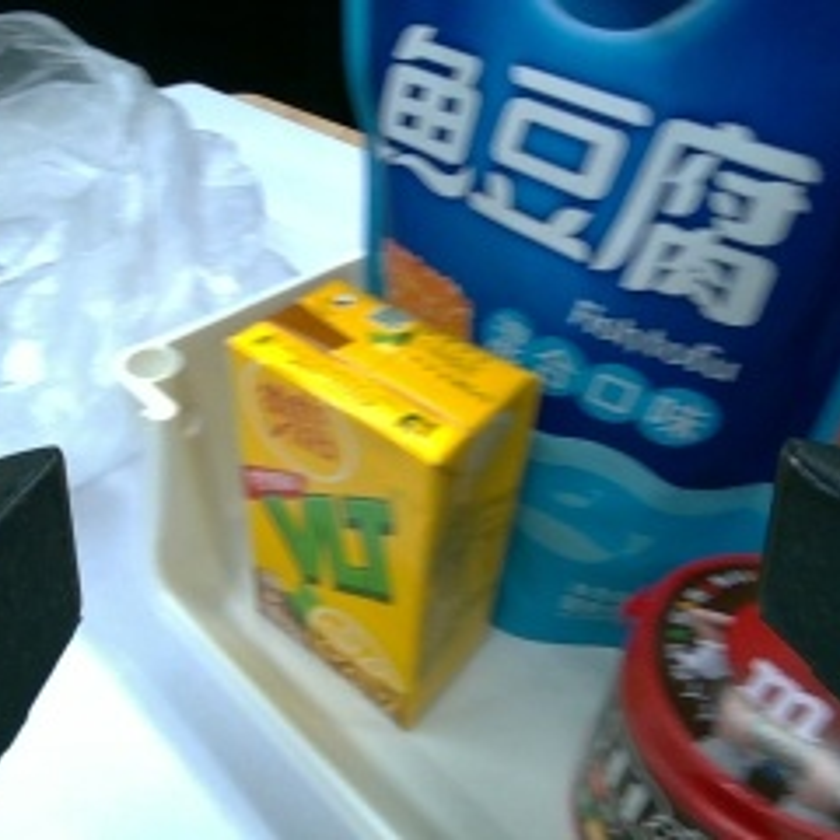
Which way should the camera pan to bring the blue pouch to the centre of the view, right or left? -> right
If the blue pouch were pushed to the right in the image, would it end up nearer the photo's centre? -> no
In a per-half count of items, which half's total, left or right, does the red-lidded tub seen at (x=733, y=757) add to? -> right
